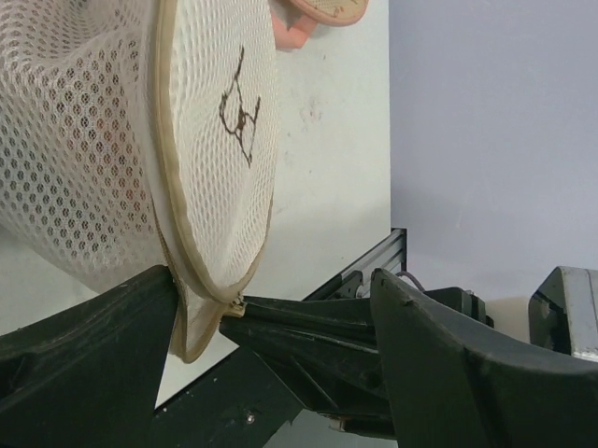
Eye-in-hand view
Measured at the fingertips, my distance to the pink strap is 13 inches.
